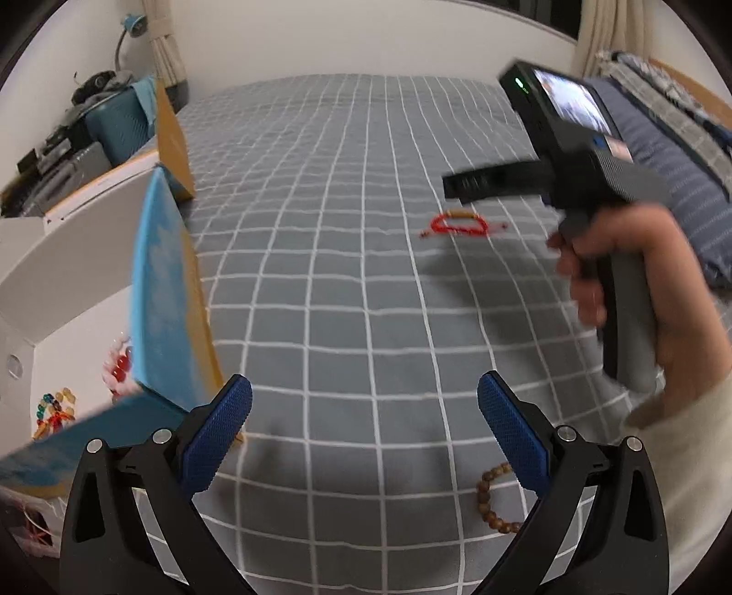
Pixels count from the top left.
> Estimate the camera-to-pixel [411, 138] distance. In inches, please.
roughly 20.0 inches
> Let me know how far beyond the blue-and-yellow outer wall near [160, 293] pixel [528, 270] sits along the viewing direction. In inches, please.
roughly 5.1 inches
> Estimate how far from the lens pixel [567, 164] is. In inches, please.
roughly 4.1 inches
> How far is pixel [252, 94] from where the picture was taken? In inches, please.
roughly 28.7 inches
